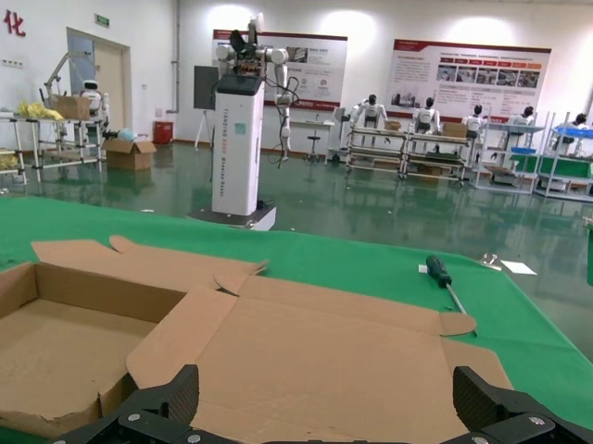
The point at 489,104 vs the point at 241,403, which is nearer the lens?
The point at 241,403
Quick sanity check: the doorway more than 3 metres out from the camera?
Yes
